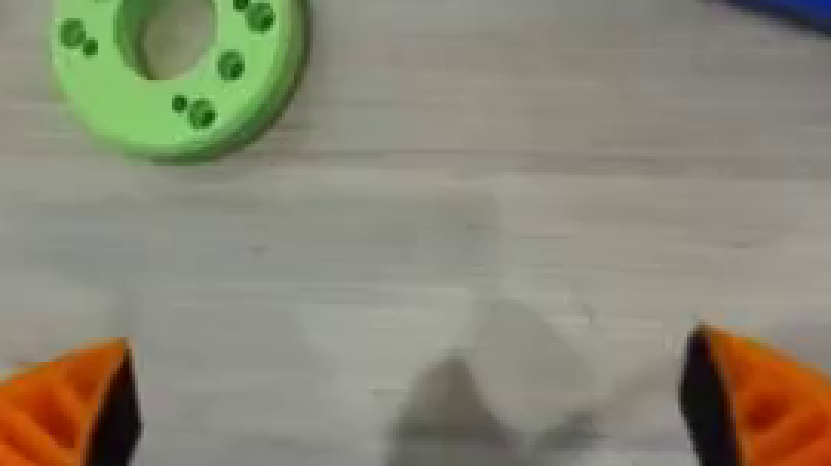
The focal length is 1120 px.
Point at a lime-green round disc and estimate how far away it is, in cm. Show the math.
Position in the image: (188, 114)
Endpoints: (50, 32), (305, 32)
Span in the image = 305 - 50 = 255 px
Real span: about 9.3 cm
Distance = focal length * real span / span in the image = 1120 * 9.3 / 255 = 40.8 cm
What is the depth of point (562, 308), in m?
0.367
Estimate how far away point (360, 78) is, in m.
0.388
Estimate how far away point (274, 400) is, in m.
0.387
